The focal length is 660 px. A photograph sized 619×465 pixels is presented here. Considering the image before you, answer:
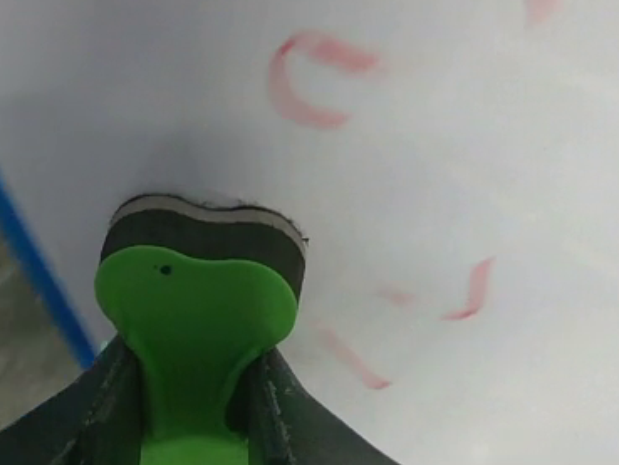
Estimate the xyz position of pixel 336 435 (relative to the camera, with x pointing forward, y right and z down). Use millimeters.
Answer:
(90, 4, 28)

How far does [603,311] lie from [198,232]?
0.251 feet

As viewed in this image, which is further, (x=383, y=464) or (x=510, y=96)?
(x=510, y=96)

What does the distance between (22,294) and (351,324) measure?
0.257 ft

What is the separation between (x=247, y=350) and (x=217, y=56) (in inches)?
2.13

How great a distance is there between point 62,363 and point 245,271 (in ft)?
0.245

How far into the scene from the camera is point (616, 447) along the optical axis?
153 millimetres

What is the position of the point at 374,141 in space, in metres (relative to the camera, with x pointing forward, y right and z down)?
(0.116, 0.011, -0.015)

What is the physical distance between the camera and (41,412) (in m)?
0.092

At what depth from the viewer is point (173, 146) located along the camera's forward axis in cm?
12.2

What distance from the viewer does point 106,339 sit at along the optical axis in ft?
0.524

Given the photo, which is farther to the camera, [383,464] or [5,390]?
[5,390]

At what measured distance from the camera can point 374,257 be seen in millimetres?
130

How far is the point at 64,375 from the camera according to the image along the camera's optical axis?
16.4cm

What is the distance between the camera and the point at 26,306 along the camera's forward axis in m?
0.152

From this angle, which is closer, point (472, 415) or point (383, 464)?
point (383, 464)

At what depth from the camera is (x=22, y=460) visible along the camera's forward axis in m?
0.074

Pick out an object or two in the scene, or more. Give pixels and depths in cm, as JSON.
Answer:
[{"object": "green eraser", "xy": [197, 309], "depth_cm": 12.0}]
